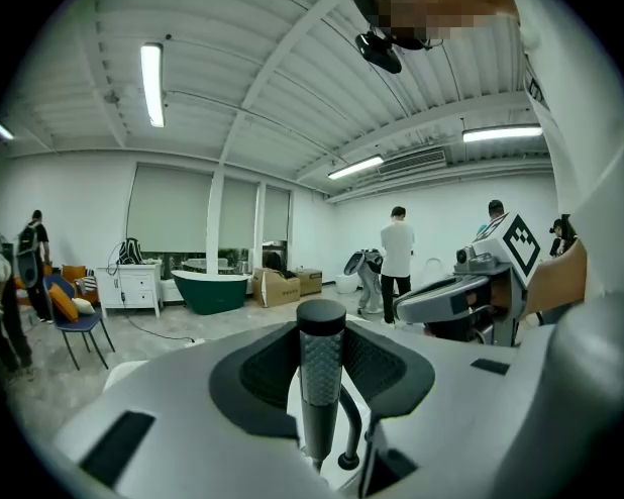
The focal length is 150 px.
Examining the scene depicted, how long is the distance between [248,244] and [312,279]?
1543 millimetres

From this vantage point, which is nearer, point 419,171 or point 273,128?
point 273,128

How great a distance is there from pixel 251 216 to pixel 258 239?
52.4 cm

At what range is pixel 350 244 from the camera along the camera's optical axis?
4059 millimetres

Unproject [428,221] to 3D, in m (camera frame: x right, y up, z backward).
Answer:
(2.311, 0.551, -2.547)

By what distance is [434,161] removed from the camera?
186.0 centimetres

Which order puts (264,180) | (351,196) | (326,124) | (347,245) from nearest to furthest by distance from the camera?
(326,124) < (264,180) < (351,196) < (347,245)

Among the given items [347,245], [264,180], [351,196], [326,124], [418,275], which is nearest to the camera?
[326,124]

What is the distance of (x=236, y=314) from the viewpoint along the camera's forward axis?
83.45 inches

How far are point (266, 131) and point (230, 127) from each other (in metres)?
0.536

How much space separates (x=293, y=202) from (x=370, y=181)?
187.6cm

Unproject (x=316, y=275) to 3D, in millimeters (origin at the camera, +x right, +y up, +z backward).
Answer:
(100, -576, -3364)

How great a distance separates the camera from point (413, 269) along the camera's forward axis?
278.9 cm

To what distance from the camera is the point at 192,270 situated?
95.52 inches

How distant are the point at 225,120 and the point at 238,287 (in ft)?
8.181

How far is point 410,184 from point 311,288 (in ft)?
10.184

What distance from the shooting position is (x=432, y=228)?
2494mm

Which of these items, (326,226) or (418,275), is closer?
(418,275)

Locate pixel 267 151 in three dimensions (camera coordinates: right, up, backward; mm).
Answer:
(-826, 1783, -2433)

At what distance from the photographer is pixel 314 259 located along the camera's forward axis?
13.311 feet

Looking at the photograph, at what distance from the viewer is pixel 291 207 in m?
3.604

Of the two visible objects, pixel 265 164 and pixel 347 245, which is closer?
pixel 265 164

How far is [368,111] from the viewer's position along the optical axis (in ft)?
4.706
